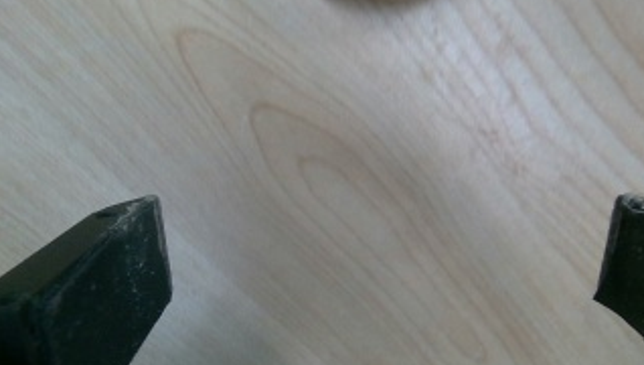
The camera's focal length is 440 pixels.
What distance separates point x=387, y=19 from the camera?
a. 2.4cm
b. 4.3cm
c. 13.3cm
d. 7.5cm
c
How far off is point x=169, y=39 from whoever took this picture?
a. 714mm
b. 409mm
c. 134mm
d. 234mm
c
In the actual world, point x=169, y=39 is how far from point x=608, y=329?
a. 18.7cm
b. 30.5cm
a
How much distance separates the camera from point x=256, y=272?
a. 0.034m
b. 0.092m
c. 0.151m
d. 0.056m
c
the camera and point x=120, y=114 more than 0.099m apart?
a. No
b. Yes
b
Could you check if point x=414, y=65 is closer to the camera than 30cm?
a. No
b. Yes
b
